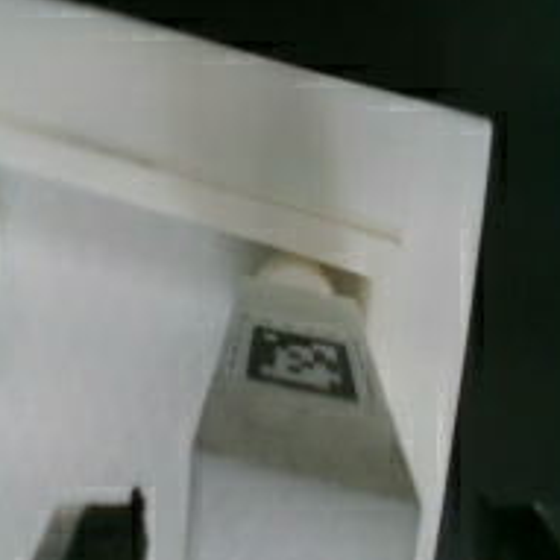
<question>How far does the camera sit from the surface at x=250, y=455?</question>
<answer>approx. 6 cm</answer>
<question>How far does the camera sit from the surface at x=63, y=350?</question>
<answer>approx. 16 cm</answer>
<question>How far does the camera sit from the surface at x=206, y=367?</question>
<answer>approx. 16 cm</answer>
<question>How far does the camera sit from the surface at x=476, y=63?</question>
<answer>approx. 14 cm</answer>
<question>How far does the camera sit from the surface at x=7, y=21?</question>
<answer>approx. 12 cm</answer>
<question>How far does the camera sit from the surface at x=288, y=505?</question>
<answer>approx. 6 cm</answer>
